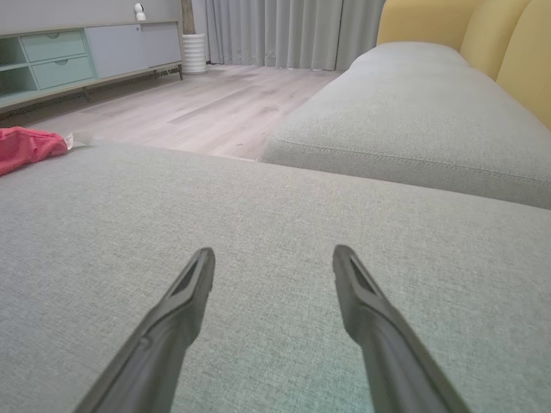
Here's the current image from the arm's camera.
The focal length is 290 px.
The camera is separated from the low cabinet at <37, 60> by 68.6 inches.
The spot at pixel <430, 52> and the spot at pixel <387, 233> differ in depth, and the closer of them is the spot at pixel <387, 233>.
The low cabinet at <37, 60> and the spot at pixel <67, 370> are 90.0 inches apart.
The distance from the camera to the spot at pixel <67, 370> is 5.3 inches.
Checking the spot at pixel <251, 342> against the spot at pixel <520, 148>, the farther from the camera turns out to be the spot at pixel <520, 148>.
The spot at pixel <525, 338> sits 5.8 inches from the camera.
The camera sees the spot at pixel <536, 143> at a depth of 19.7 inches.
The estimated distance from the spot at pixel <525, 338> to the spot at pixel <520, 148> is 17.9 inches.
